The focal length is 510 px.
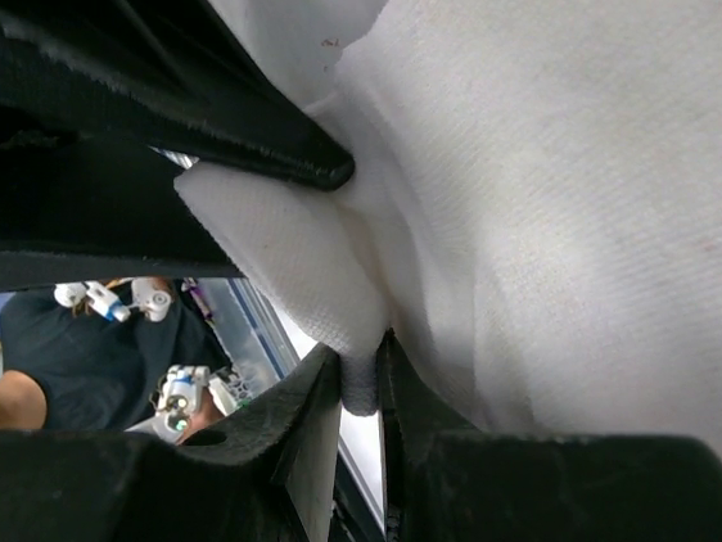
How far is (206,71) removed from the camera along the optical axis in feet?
0.375

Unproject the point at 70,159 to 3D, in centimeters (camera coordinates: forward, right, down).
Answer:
(13.2, -7.5, -2.9)

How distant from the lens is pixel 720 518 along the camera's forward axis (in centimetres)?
3.0

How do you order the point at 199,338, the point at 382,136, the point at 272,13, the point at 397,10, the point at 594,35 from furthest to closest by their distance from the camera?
1. the point at 199,338
2. the point at 272,13
3. the point at 382,136
4. the point at 397,10
5. the point at 594,35

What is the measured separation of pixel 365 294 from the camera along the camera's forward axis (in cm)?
12.8

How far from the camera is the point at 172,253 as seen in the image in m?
0.125

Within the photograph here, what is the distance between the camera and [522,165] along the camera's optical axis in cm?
8.2

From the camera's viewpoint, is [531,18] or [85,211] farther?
[85,211]

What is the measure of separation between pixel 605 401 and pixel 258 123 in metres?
0.089

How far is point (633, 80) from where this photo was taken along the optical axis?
0.060 m

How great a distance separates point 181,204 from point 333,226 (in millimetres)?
44

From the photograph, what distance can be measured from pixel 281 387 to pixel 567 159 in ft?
0.221

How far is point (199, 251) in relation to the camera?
129 mm

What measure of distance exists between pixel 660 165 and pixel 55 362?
1268mm

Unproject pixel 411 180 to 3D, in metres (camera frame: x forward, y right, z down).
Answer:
(0.114, 0.011, -0.020)

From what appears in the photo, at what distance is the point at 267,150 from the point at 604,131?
6.8cm

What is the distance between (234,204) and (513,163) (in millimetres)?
63

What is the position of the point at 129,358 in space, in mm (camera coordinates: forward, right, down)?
(1156, -525, 200)

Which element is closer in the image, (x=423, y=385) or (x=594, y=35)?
(x=594, y=35)

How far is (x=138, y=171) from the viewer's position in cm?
13.9

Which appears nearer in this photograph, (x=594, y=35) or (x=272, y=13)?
(x=594, y=35)

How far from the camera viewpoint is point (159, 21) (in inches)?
4.63

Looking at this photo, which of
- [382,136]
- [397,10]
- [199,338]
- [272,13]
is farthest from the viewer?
[199,338]
